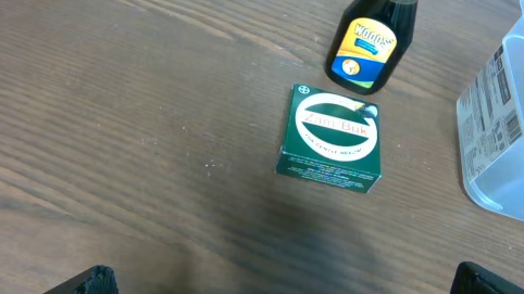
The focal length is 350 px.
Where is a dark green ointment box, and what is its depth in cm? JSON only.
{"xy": [331, 148], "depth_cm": 22.4}
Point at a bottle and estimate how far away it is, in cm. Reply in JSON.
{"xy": [374, 34], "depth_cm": 24.7}
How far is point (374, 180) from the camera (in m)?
0.225
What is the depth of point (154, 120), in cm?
24.0
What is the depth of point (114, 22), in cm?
28.4
